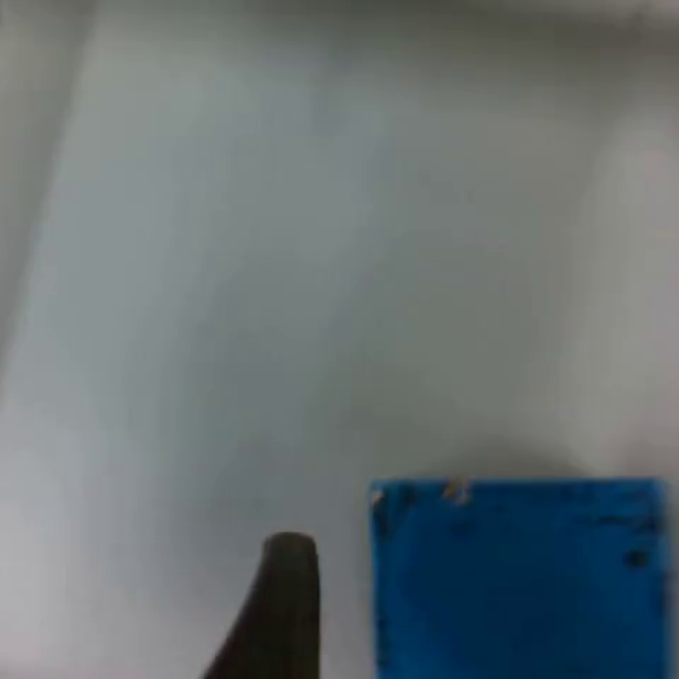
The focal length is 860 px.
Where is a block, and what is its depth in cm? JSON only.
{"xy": [515, 580], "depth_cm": 15.9}
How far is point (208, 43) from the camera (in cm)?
23.1
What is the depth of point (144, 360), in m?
0.23
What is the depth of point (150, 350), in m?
0.23
